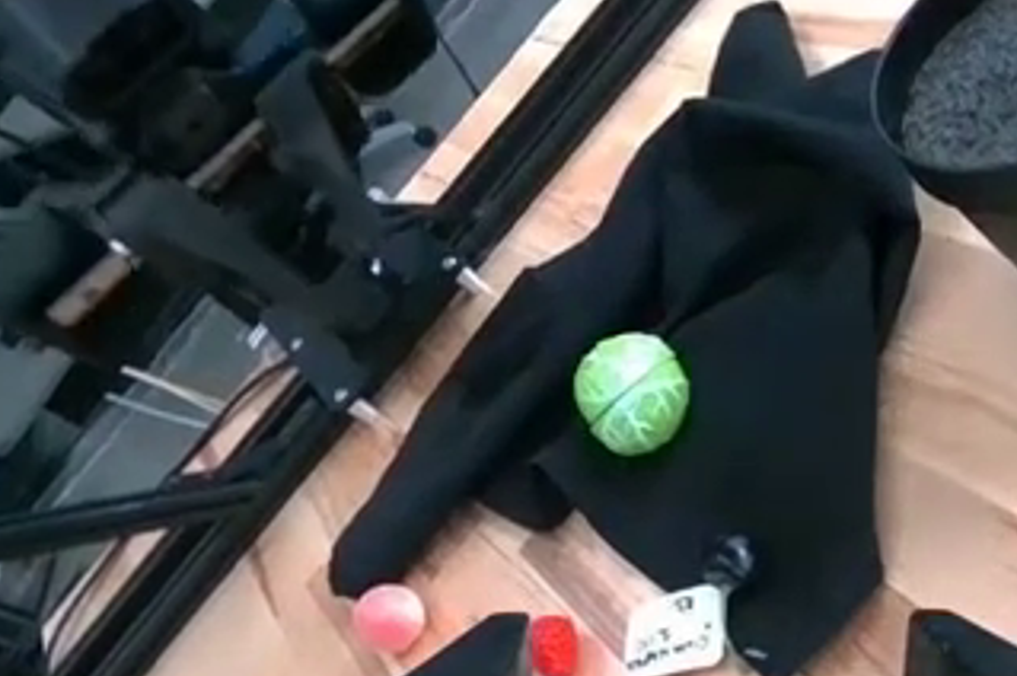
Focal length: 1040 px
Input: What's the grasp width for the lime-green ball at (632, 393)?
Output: 46 millimeters.
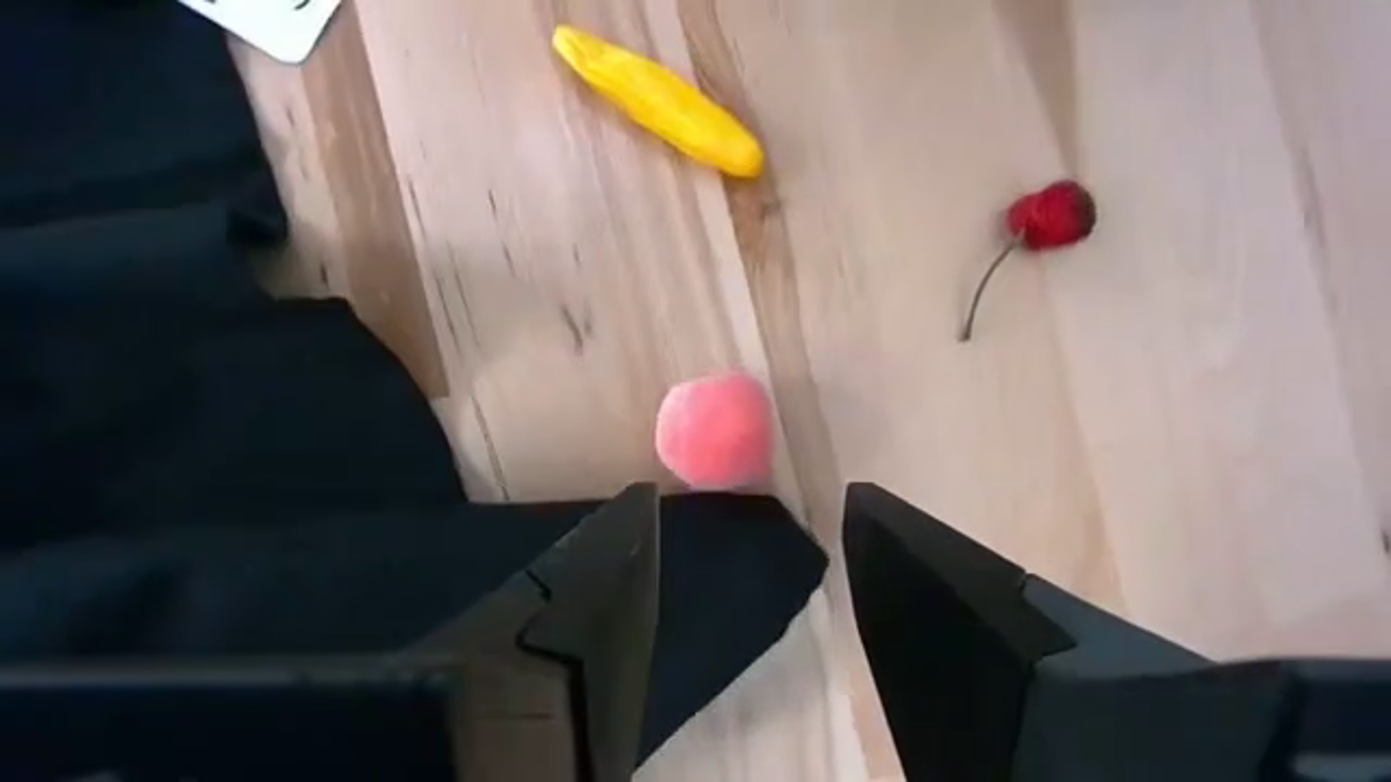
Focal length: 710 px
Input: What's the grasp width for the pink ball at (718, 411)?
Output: 30 millimeters.
